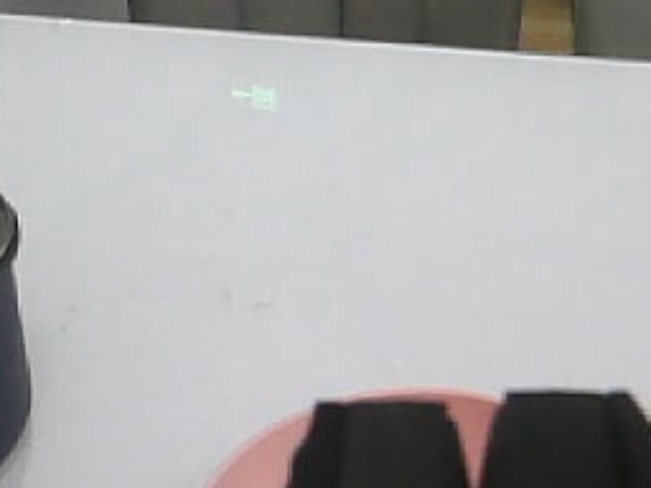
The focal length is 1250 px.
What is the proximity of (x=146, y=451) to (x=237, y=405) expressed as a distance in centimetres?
4.5

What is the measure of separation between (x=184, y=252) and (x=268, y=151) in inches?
5.48

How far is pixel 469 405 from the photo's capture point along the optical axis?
446 mm

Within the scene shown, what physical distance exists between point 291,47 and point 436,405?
88.6cm

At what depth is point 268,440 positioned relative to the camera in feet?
1.43

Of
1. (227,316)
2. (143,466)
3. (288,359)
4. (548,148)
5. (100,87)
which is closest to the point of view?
(143,466)

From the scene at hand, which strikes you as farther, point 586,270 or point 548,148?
point 548,148

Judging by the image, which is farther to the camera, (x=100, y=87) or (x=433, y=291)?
(x=100, y=87)

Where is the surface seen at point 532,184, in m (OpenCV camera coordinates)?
(0.123, -0.035, 0.736)

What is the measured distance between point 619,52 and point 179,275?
0.75m

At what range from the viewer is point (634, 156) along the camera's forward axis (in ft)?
2.51

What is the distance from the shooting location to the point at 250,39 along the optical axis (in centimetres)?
100.0

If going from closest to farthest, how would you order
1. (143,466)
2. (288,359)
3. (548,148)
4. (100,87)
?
(143,466) < (288,359) < (548,148) < (100,87)

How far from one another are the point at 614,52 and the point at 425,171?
580mm

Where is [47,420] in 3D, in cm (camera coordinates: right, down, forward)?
(-11.7, 7.4, 55.5)

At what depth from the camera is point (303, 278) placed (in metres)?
0.65

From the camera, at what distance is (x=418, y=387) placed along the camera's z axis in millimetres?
556

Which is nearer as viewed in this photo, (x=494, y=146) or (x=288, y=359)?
(x=288, y=359)

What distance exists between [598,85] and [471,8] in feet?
1.62

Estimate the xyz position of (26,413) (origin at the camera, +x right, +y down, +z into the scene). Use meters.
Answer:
(-0.124, 0.070, 0.547)

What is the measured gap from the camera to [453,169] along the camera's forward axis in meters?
0.76

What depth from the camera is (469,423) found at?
17.29 inches

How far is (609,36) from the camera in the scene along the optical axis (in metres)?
1.26
